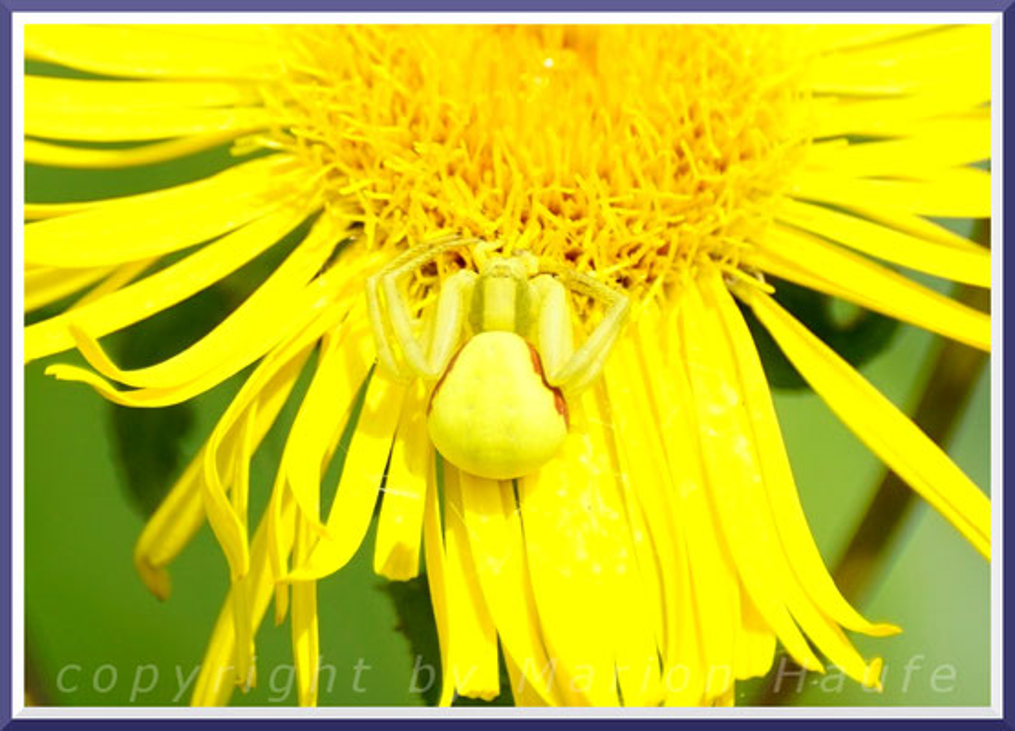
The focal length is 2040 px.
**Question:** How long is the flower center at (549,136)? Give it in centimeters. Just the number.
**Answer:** 2.4

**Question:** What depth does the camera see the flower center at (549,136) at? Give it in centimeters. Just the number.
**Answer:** 9.4

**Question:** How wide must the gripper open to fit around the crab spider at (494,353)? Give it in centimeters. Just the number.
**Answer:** 1.0

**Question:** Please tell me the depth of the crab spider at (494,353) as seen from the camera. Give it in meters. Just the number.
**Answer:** 0.088

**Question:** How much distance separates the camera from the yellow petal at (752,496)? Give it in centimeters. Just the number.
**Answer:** 9.2

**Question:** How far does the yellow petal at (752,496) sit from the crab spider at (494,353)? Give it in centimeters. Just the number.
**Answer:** 1.4

